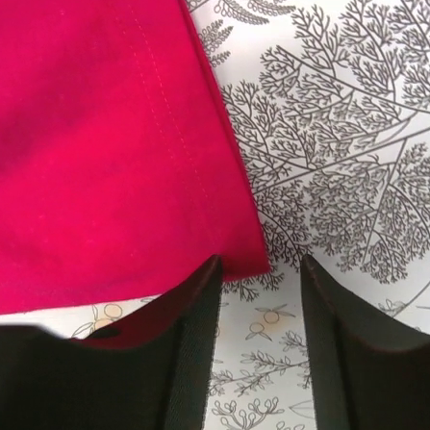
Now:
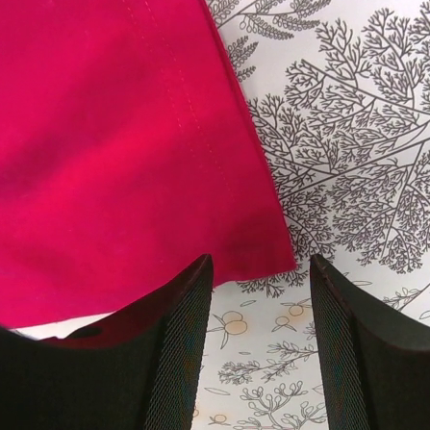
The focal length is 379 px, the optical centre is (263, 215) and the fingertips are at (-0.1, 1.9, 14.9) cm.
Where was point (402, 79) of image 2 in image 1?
[382, 70]
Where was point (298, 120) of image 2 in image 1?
[273, 110]
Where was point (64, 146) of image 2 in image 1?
[36, 128]
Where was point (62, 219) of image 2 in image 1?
[33, 205]
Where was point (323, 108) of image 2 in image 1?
[299, 97]
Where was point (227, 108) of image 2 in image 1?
[200, 95]
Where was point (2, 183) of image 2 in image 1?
out of view
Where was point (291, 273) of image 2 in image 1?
[266, 275]
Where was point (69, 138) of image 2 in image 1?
[41, 119]
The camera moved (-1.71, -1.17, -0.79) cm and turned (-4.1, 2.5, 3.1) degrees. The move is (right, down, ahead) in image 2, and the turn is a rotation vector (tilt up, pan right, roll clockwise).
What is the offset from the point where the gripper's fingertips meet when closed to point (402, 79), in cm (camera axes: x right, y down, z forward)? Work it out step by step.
Match in image 1: (382, 70)
Lens distortion: small
Corrected for the turn = (382, 70) rotated by (4.1, -2.5, -3.1) degrees = (359, 34)
Disparity in y = 34 − 79 = -45 px
Pixels from centre = 34 − 215 = -181 px
Depth = (focal length × move down − pixels from centre × move ahead) / disparity = (379 × (-1.17) − (-181) × (-0.79)) / (-45) = (-443.43 − 142.99) / (-45) = -586.42 / (-45) = 13.0 cm
Right of the camera = (x − centre x) × depth / focal length = (402 − 263) × 13.0 / 379 = 4.8 cm
Down from the camera = (y − centre y) × depth / focal length = (79 − 215) × 13.0 / 379 = -4.7 cm
From the fingertips = (right, down, depth) − fingertips = (4.8, -4.7, 13.0) − (-0.1, 1.9, 14.9) = (4.9, -6.6, -1.9) cm
Between the fingers? no
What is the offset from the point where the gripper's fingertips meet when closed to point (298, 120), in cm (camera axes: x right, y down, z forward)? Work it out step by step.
Match in image 1: (273, 110)
Lens distortion: small
Corrected for the turn = (273, 110) rotated by (4.1, -2.5, -3.1) degrees = (250, 80)
Disparity in x = 250 − 298 = -48 px
Pixels from centre = 250 − 263 = -13 px
Depth = (focal length × move right − pixels from centre × move ahead) / disparity = (379 × (-1.71) − (-13) × (-0.79)) / (-48) = (-648.09 − 10.27) / (-48) = -658.36 / (-48) = 13.7 cm
Right of the camera = (x − centre x) × depth / focal length = (298 − 263) × 13.7 / 379 = 1.3 cm
Down from the camera = (y − centre y) × depth / focal length = (120 − 215) × 13.7 / 379 = -3.4 cm
From the fingertips = (right, down, depth) − fingertips = (1.3, -3.4, 13.7) − (-0.1, 1.9, 14.9) = (1.4, -5.3, -1.2) cm
Between the fingers? no
